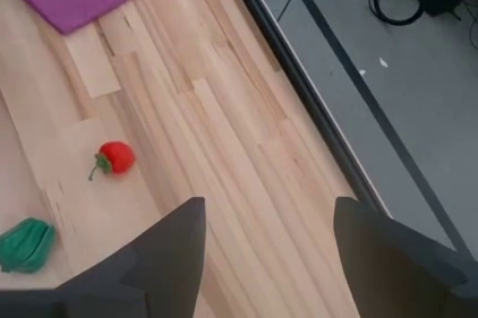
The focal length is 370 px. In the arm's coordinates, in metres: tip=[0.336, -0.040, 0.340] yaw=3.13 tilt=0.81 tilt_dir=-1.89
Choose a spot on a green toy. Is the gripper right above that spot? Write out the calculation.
Green toy: at (23, 246)
Spot straight below the gripper: (156, 276)
Error right in the picture ≈ -0.136 m
Error up in the picture ≈ 0.023 m
Picture right, in the arm's axes = (cos(yaw), sin(yaw)) = (cos(3.13), sin(3.13)) = (-1.000, 0.012)
Picture up, in the arm's axes = (-sin(yaw), cos(yaw)) = (-0.012, -1.000)
Move = error right · picture right + error up · picture up = -0.136 · (-1.000, 0.012) + 0.023 · (-0.012, -1.000) = (0.136, -0.025) m
Goal = tip + move = (0.336, -0.040) + (0.136, -0.025) = (0.472, -0.065) m
Distance to move = √(0.136² + (-0.025)²) = 0.138 m
Lined up (within 0.02 m)? 0.138 ≥ 0.02, so no
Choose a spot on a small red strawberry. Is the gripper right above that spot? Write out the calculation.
Small red strawberry: at (113, 156)
Spot straight below the gripper: (156, 276)
Error right in the picture ≈ -0.064 m
Error up in the picture ≈ 0.129 m
Picture right, in the arm's axes = (cos(yaw), sin(yaw)) = (cos(3.13), sin(3.13)) = (-1.000, 0.012)
Picture up, in the arm's axes = (-sin(yaw), cos(yaw)) = (-0.012, -1.000)
Move = error right · picture right + error up · picture up = -0.064 · (-1.000, 0.012) + 0.129 · (-0.012, -1.000) = (0.062, -0.130) m
Goal = tip + move = (0.336, -0.040) + (0.062, -0.130) = (0.398, -0.170) m
Distance to move = √(0.062² + (-0.130)²) = 0.144 m
Lined up (within 0.02 m)? 0.144 ≥ 0.02, so no
